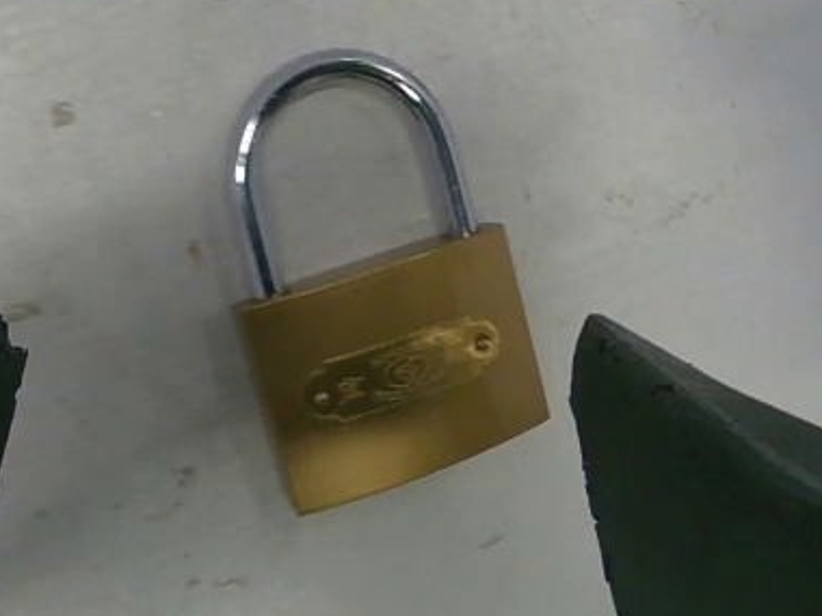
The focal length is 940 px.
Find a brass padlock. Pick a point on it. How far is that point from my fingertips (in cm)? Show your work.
Where the fingertips would meet: at (285, 330), depth ≈ 14.9 cm
Brass padlock: at (394, 364), depth ≈ 21.4 cm
Ahead = object depth - fingertip depth = 21.4 - 14.9 = 6.5 cm
Right of the fingertips ≈ 2.3 cm
Down from the fingertips ≈ 1.5 cm
Total distance = √(ahead² + right² + down²) = √(6.5² + 2.3² + 1.5²) = 7.1 cm
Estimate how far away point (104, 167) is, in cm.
20.8
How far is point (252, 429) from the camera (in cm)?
22.1
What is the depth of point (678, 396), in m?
0.105
